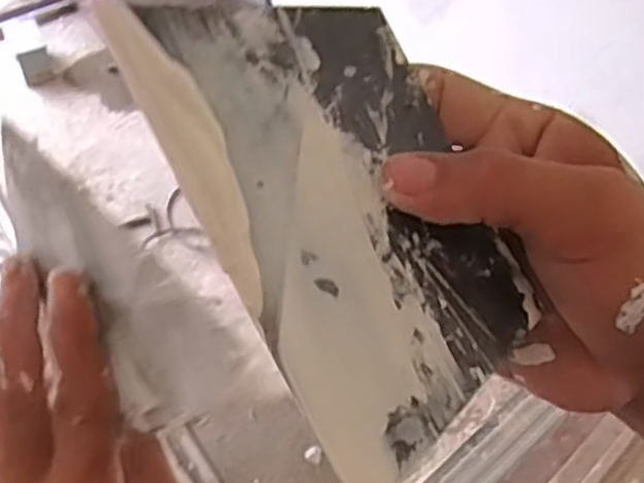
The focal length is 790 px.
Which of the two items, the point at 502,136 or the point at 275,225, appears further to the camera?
the point at 502,136

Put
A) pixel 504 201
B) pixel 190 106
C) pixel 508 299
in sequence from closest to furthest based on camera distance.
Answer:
pixel 190 106 → pixel 504 201 → pixel 508 299

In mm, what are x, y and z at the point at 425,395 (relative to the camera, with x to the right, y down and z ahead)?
(29, 43, 218)

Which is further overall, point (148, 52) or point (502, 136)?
point (502, 136)

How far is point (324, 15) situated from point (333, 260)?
0.09 m

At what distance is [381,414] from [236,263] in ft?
0.18

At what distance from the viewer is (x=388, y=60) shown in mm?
260

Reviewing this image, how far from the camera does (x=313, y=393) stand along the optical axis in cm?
20.0

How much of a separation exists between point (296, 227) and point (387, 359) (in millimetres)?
44

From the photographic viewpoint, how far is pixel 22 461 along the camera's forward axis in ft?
0.95

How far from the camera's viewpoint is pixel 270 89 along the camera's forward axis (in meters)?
0.23

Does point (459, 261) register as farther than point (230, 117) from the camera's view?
Yes

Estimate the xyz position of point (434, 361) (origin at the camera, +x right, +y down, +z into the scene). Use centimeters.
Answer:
(3.2, 3.4, 22.4)

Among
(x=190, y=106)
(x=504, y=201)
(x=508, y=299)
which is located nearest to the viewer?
(x=190, y=106)

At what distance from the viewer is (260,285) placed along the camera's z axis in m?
0.20

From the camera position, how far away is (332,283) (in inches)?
8.59

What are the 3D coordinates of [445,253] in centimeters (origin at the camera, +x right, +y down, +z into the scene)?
(3.8, 0.4, 24.3)

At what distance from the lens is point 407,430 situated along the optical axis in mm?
210

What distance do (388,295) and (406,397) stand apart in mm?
30

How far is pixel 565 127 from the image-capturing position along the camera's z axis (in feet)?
0.84

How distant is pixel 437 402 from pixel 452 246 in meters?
0.05

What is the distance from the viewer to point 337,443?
0.20 metres

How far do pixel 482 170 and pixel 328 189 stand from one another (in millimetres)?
45
